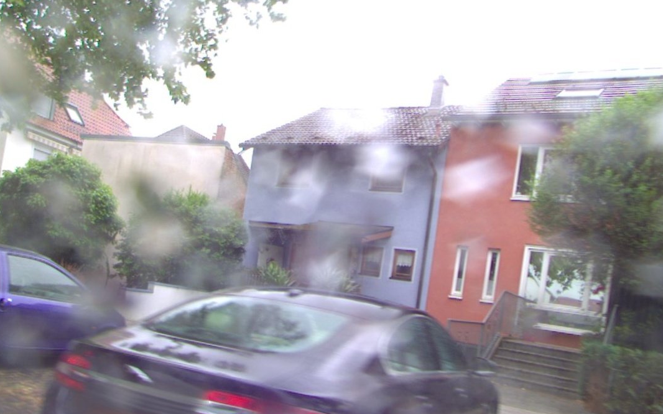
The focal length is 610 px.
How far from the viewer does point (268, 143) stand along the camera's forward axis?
20.7 metres

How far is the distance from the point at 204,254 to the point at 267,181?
364cm

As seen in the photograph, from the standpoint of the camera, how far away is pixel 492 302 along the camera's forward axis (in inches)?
660

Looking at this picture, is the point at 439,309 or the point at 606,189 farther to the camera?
the point at 439,309

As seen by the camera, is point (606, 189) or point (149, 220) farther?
point (149, 220)

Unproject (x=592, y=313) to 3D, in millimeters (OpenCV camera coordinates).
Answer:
(6485, 2572, 15393)

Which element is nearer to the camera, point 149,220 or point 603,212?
point 603,212

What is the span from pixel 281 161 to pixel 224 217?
8.81 ft

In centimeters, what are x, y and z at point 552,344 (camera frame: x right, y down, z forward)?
(567, 342, 1578)

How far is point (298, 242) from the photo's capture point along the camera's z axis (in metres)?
21.8

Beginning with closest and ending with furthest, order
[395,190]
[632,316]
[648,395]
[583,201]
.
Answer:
[648,395]
[583,201]
[632,316]
[395,190]

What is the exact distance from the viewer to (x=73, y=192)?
62.0ft

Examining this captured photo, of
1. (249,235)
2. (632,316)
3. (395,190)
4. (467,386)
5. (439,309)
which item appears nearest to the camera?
(467,386)

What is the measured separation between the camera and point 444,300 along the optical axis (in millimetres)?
17416

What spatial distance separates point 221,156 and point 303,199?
4.47m

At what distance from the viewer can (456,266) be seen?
1752 centimetres

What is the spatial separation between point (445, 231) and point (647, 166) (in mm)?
8017

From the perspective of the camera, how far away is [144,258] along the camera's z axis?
64.6 ft

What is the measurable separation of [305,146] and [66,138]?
16045mm

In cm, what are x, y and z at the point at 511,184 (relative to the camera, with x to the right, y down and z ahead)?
(491, -54, 1719)

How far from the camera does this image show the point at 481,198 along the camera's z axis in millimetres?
17478

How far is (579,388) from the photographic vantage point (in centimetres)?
1207

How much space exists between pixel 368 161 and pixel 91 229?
31.2 ft
